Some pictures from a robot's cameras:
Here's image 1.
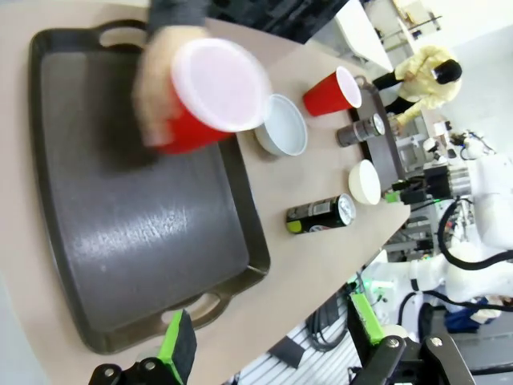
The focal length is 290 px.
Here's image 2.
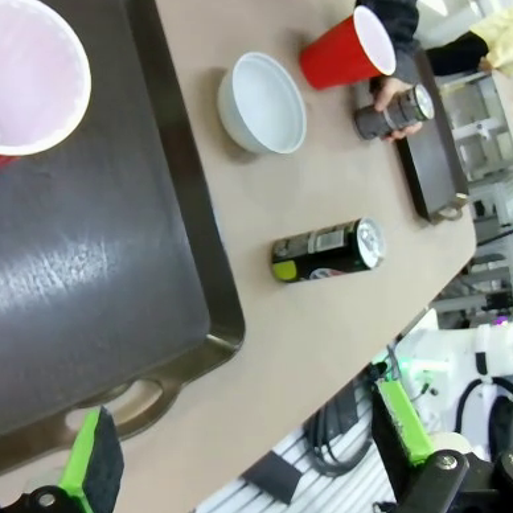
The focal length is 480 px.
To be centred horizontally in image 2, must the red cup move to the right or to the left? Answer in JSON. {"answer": "left"}
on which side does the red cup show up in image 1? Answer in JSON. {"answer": "right"}
